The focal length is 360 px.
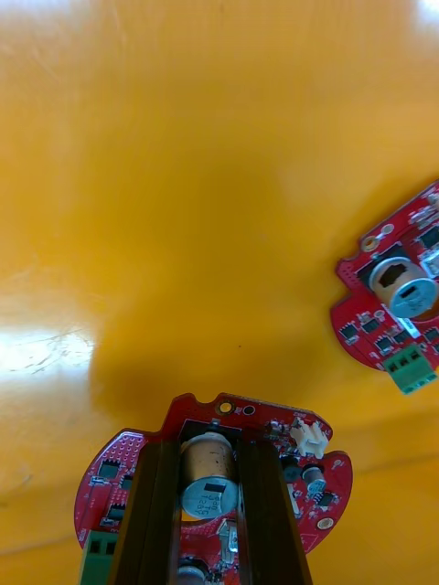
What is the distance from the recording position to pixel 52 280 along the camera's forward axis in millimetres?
108

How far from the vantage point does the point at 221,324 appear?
0.13 m

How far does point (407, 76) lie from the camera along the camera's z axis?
4.06 inches

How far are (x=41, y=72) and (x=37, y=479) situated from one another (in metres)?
0.15

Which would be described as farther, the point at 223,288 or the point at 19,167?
the point at 223,288

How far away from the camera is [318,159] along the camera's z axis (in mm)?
109

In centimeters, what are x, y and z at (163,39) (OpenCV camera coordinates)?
(-1.1, -5.9, 8.6)

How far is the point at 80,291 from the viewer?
0.11 meters

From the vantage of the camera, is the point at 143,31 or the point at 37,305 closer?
the point at 143,31

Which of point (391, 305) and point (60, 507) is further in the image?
point (60, 507)

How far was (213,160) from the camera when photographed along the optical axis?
102mm

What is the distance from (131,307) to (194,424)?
4.2cm

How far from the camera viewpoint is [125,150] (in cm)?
9.6

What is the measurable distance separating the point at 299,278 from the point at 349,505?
0.488 feet

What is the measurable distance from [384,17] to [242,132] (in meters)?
0.05

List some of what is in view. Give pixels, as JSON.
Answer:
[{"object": "gripped circuit board", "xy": [302, 457]}]

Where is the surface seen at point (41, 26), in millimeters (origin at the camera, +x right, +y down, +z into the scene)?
(-38, -58, 80)

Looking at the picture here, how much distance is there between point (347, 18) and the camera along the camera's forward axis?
93 mm
